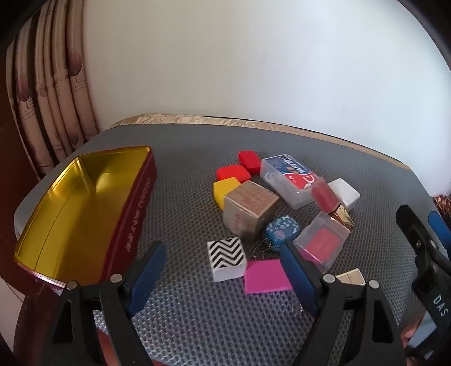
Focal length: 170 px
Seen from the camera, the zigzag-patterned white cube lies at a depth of 6 inches.
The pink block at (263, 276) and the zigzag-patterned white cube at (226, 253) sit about 2 inches from each other.
